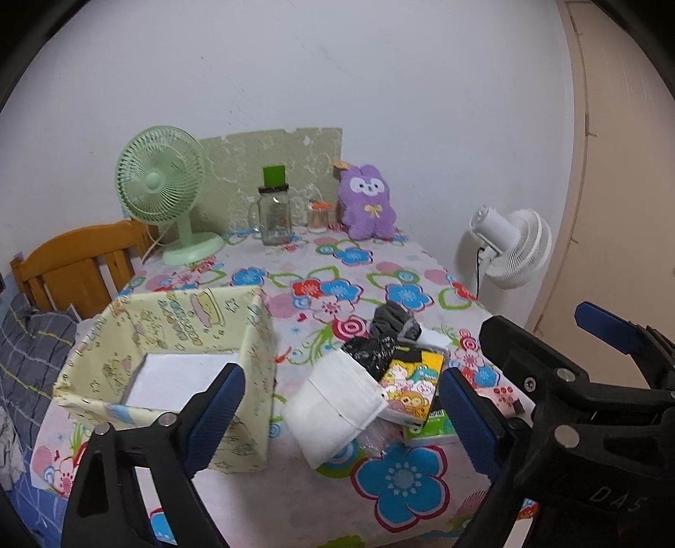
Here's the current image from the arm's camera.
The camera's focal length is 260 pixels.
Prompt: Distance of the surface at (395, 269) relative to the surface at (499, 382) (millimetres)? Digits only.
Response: 296

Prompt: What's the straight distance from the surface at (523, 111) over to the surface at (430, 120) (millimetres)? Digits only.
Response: 455

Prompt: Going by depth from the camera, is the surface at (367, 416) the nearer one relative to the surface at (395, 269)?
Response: Yes.

